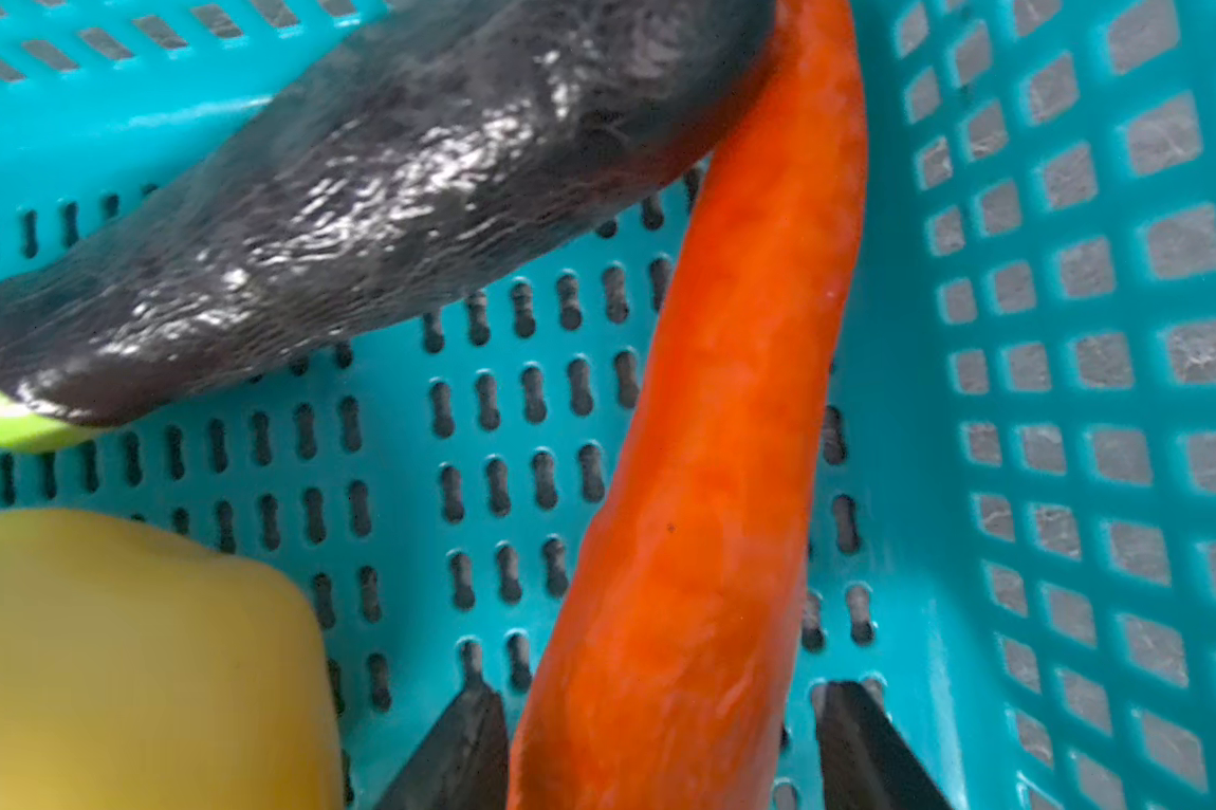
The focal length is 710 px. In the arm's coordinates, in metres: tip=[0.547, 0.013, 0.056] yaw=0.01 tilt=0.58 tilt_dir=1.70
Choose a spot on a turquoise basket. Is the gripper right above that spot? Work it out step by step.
Turquoise basket: at (1205, 276)
Spot straight below the gripper: (655, 736)
Offset right in the image ≈ 0.058 m
Offset up in the image ≈ 0.052 m
Image right, in the arm's axes = (cos(yaw), sin(yaw)) = (cos(0.01), sin(0.01)) = (1.000, 0.010)
Image up, in the arm's axes = (-sin(yaw), cos(yaw)) = (-0.010, 1.000)
Move = offset right · image right + offset up · image up = 0.058 · (1.000, 0.010) + 0.052 · (-0.010, 1.000) = (0.057, 0.053) m
Goal = tip + move = (0.547, 0.013) + (0.057, 0.053) = (0.604, 0.066) m
Length of the move = √(0.057² + 0.053²) = 0.078 m
Lined up (within 0.02 m)? 0.078 ≥ 0.02, so no
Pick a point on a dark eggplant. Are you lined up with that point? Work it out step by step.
Dark eggplant: at (381, 186)
Spot straight below the gripper: (655, 736)
Offset right in the image ≈ -0.038 m
Offset up in the image ≈ 0.070 m
Image right, in the arm's axes = (cos(yaw), sin(yaw)) = (cos(0.01), sin(0.01)) = (1.000, 0.010)
Image up, in the arm's axes = (-sin(yaw), cos(yaw)) = (-0.010, 1.000)
Move = offset right · image right + offset up · image up = -0.038 · (1.000, 0.010) + 0.070 · (-0.010, 1.000) = (-0.039, 0.070) m
Goal = tip + move = (0.547, 0.013) + (-0.039, 0.070) = (0.508, 0.083) m
Length of the move = √((-0.039)² + 0.070²) = 0.080 m
Lined up (within 0.02 m)? 0.080 ≥ 0.02, so no
